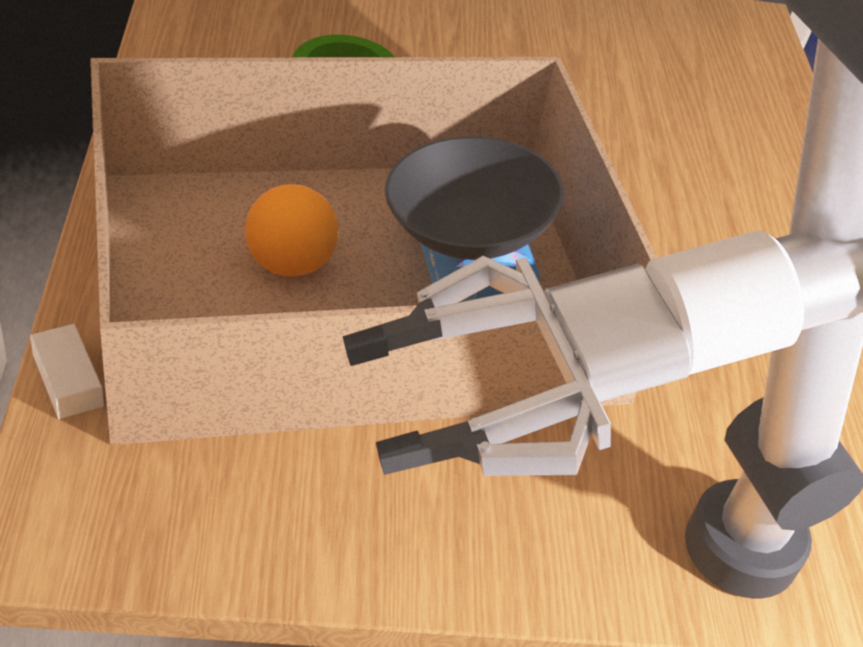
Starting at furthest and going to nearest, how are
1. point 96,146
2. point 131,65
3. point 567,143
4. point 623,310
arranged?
point 567,143
point 131,65
point 96,146
point 623,310

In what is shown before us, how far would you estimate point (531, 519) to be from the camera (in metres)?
0.854

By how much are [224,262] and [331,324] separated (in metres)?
0.216

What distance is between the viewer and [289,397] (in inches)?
33.50

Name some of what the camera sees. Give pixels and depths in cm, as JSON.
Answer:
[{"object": "bowl", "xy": [474, 196], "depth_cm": 95.3}]

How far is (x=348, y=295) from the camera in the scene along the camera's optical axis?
3.216ft

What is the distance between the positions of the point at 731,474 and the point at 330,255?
1.177 ft

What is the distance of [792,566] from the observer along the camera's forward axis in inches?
32.09

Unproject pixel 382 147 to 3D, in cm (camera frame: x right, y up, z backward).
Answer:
(-4.5, 16.0, -108.2)

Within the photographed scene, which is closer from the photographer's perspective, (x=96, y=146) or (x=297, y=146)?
(x=96, y=146)

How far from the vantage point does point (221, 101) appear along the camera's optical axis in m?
1.010

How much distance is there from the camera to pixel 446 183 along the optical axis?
951 mm

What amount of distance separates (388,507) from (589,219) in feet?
1.019

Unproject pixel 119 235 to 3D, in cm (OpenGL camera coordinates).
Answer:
(-25.9, 7.3, -99.2)

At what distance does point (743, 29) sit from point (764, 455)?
754 mm

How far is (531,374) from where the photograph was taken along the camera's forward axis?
35.04 inches

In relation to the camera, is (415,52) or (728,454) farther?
(415,52)

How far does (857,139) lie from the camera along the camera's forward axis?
53.1cm
